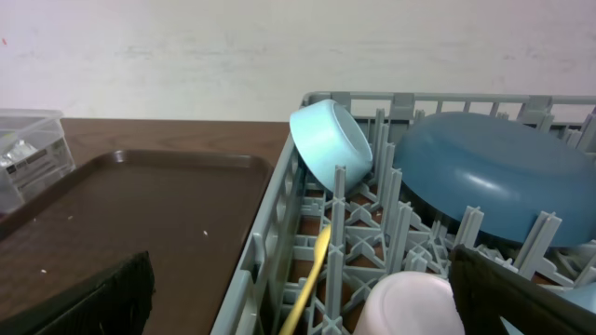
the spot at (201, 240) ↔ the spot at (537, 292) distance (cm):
31.9
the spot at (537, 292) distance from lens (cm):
6.3
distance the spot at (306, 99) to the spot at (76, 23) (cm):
49.5
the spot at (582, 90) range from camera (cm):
52.8
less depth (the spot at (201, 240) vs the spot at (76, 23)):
spot at (201, 240)
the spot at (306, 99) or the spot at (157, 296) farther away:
spot at (306, 99)
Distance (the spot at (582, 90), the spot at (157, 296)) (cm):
72.6
